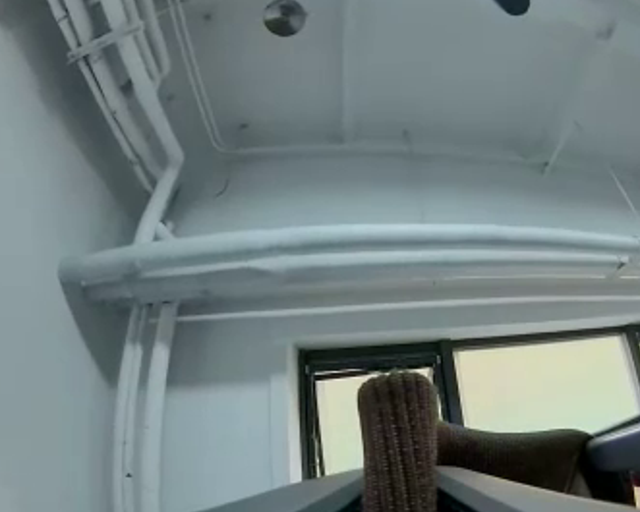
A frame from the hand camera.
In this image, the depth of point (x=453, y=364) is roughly 158.3 centimeters.
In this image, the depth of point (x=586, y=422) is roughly 123.5 centimeters.
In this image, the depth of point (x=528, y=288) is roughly 151.7 centimeters.
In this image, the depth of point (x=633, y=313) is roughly 131.0 centimeters.
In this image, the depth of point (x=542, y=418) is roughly 133.3 centimeters.
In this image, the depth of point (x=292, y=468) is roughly 125.0 centimeters.
